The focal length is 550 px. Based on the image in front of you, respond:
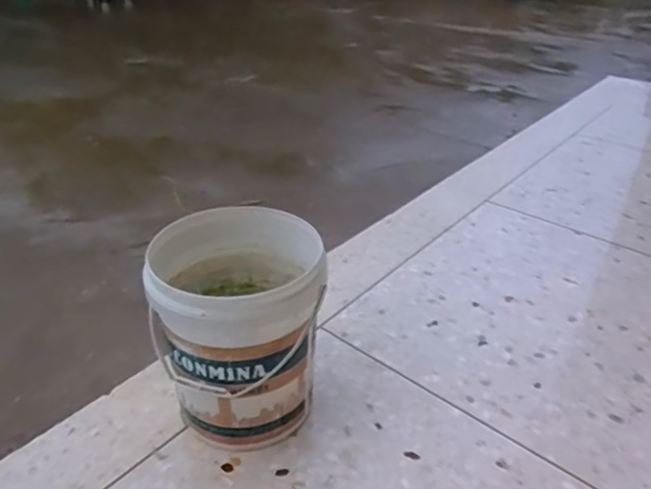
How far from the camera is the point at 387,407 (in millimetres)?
1117

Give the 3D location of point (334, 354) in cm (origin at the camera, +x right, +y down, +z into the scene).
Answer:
(2.1, 25.1, 124.5)

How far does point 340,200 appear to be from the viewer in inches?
88.80

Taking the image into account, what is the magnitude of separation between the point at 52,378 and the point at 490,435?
970 millimetres

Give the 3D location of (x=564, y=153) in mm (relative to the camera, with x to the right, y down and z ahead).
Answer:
(1017, -385, 2359)

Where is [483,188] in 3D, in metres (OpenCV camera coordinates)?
(0.581, -0.206, 2.037)

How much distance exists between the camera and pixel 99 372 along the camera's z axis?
129.3cm

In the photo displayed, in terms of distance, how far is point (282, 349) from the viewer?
3.029 feet

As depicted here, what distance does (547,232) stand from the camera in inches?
69.91

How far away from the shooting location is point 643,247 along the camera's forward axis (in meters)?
1.706

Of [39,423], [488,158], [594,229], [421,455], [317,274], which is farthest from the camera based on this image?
[488,158]

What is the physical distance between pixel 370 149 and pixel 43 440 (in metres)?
1.763

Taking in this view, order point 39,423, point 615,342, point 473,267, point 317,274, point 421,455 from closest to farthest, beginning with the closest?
point 317,274, point 421,455, point 39,423, point 615,342, point 473,267

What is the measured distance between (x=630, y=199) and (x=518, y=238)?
0.622 meters

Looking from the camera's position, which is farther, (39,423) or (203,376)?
(39,423)

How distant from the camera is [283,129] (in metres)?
2.414

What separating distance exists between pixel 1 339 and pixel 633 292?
5.403ft

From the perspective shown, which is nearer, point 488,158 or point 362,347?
point 362,347

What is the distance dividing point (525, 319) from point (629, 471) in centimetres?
43.2

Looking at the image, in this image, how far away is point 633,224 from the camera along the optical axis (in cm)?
183.7

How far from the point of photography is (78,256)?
1.749 m

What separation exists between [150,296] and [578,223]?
149.1 centimetres

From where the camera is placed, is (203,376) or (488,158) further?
(488,158)
